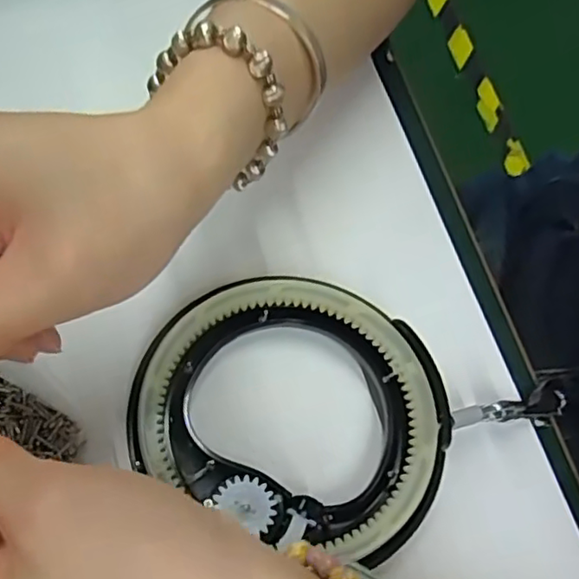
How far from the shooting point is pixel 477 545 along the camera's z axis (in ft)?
0.83

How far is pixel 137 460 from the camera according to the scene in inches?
8.87

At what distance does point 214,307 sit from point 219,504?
0.280ft

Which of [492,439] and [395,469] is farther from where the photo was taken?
[492,439]

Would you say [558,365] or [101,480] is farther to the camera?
[558,365]

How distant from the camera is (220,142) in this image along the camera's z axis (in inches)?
7.41

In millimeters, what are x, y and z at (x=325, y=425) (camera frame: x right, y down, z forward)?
(16, 65, 274)

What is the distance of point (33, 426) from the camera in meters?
0.23

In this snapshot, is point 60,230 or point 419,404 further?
point 419,404

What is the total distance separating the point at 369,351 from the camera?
0.27 metres

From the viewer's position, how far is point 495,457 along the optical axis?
27.2cm

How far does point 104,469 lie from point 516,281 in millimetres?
319

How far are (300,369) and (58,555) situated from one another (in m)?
0.17

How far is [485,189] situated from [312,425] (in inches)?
10.61

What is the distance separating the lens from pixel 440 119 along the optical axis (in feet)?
4.46

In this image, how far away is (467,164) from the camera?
1.32 metres

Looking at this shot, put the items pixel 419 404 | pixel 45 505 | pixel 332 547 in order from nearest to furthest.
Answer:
pixel 45 505 < pixel 332 547 < pixel 419 404

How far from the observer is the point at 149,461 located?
22.6 centimetres

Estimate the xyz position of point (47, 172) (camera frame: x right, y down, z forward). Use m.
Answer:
(-0.061, -0.029, 0.147)

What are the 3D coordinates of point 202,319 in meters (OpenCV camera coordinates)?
(-0.039, 0.015, 0.259)

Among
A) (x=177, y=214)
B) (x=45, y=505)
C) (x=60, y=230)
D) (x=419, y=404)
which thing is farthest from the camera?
(x=419, y=404)

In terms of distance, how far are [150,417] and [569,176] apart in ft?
1.07
